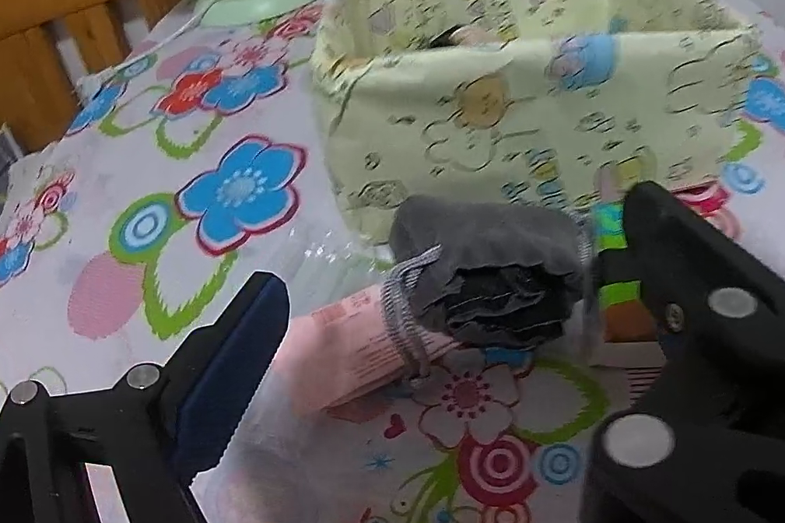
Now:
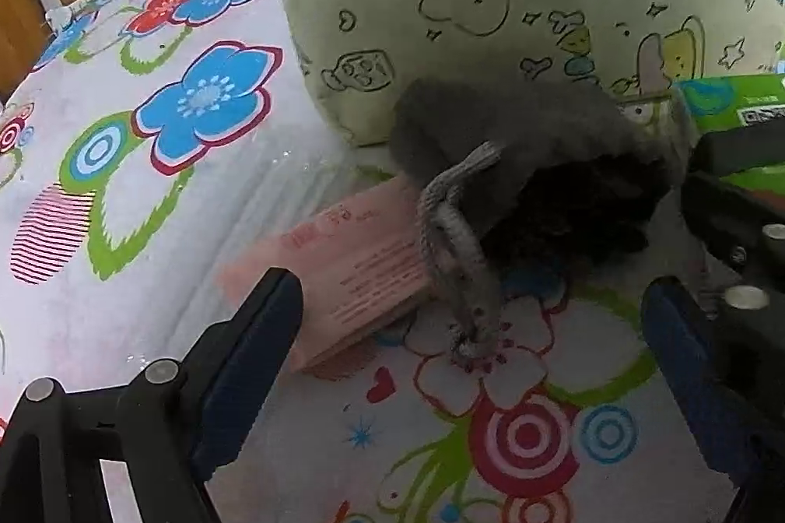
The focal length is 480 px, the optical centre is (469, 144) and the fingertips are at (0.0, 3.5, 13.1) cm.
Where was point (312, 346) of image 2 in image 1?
[333, 393]
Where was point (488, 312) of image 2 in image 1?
[473, 375]
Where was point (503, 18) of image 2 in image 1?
[490, 157]
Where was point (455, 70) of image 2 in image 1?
[447, 193]
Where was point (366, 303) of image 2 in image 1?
[375, 365]
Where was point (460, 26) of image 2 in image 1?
[457, 165]
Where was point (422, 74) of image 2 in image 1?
[417, 194]
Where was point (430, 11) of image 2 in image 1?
[434, 155]
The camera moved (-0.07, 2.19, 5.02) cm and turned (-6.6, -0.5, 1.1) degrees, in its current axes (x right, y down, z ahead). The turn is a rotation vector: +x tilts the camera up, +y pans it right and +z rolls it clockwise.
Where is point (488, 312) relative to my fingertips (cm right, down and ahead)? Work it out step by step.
Same point in image 1: (473, 375)
Lens distortion: too large to triangulate
Estimated depth ≈ 12.3 cm
Right of the camera ≈ 0.5 cm
Down from the camera ≈ 4.5 cm
From the fingertips = (right, down, depth) - fingertips = (0.5, 4.5, 12.3) - (0.0, 3.5, 13.1) = (0.5, 1.0, -0.8) cm
Between the fingers? yes
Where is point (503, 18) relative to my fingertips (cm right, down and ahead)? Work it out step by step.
Same point in image 1: (490, 157)
Lens distortion: small
Corrected for the turn = (490, 157) rotated by (6.6, 0.5, -1.1) degrees = (494, 101)
Parallax in y = 101 - 18 = 83 px
Pixels from centre = 101 - 144 = -43 px
Depth = (focal length · move down - pixels from centre · move ahead) / parallax = (480 · 2.19 - (-43) · 5.02) / 83 = (1051.2 - (-215.86)) / 83 = 1267.06 / 83 = 15.3 cm
Right of the camera = (x - centre x) · depth / focal length = (503 - 469) · 15.3 / 480 = 1.1 cm
Down from the camera = (y - centre y) · depth / focal length = (18 - 144) · 15.3 / 480 = -4.0 cm
From the fingertips = (right, down, depth) - fingertips = (1.1, -4.0, 15.3) - (0.0, 3.5, 13.1) = (1.1, -7.5, 2.2) cm
Between the fingers? no
